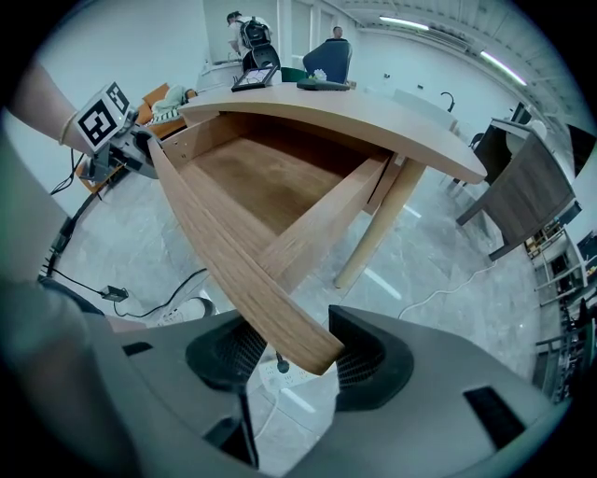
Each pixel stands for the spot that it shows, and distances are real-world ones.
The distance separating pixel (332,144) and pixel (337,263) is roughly 38.9 centimetres.
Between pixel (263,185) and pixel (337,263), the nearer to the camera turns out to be pixel (263,185).
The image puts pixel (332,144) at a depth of 21.5 centimetres.
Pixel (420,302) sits 40.4 centimetres from the camera.
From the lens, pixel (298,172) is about 16.9 centimetres away.
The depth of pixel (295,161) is 18.1 centimetres.
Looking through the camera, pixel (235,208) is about 14.6 centimetres away.
